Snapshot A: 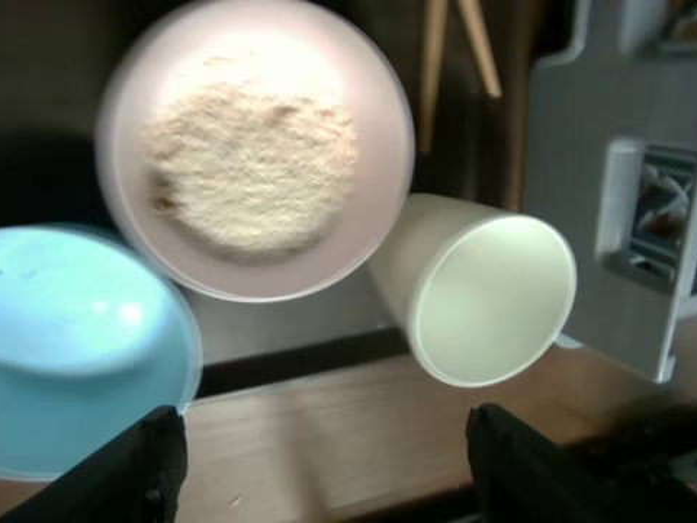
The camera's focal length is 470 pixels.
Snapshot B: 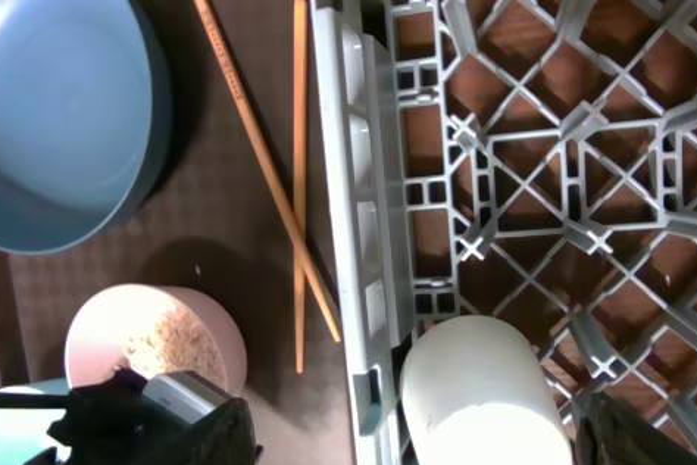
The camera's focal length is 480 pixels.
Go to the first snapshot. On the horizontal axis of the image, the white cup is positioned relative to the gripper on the right.
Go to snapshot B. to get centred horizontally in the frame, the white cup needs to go left.
